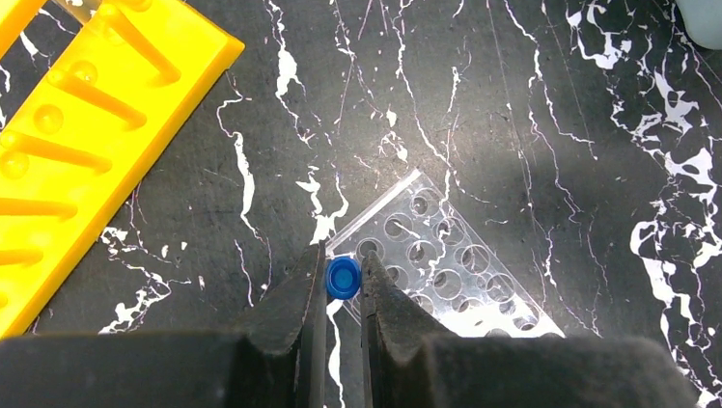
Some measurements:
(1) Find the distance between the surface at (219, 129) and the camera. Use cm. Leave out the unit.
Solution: 24.5
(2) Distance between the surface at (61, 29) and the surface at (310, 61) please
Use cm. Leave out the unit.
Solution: 15.3
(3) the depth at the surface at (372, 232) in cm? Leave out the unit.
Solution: 24.2
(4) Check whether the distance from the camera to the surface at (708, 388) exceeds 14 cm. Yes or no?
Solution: Yes.
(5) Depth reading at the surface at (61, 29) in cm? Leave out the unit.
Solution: 24.7
